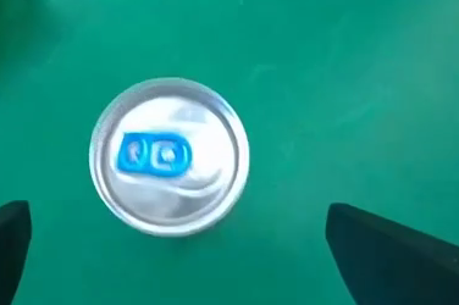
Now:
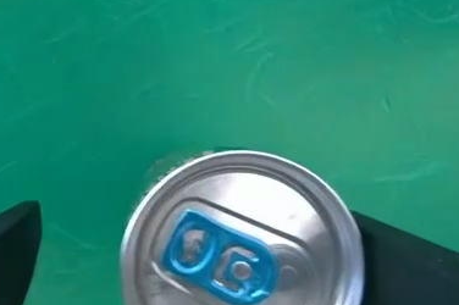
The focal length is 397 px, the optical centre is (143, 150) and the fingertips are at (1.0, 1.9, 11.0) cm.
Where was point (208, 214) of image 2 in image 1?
[136, 130]
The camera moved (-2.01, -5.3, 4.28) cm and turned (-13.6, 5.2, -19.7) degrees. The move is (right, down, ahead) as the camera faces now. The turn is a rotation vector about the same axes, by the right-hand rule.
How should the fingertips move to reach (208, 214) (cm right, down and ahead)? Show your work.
Same point in image 1: (136, 130)
Lens distortion: small
Without the rotation = (136, 130) rotated by (13.6, -5.2, 19.7) degrees = (123, 26)
Shift in y = 26 − 214 = -188 px
Pixels from centre = 26 − 150 = -124 px
Depth = (focal length × move down − pixels from centre × move ahead) / shift = (397 × (-5.3) − (-124) × 4.28) / (-188) = (-2104.1 − (-530.72)) / (-188) = -1573.38 / (-188) = 8.4 cm
Right of the camera = (x − centre x) × depth / focal length = (208 − 143) × 8.4 / 397 = 1.4 cm
Down from the camera = (y − centre y) × depth / focal length = (214 − 150) × 8.4 / 397 = 1.4 cm
From the fingertips = (right, down, depth) − fingertips = (1.4, 1.4, 8.4) − (1.0, 1.9, 11.0) = (0.4, -0.5, -2.6) cm
Is that point where the fingertips would close? maybe
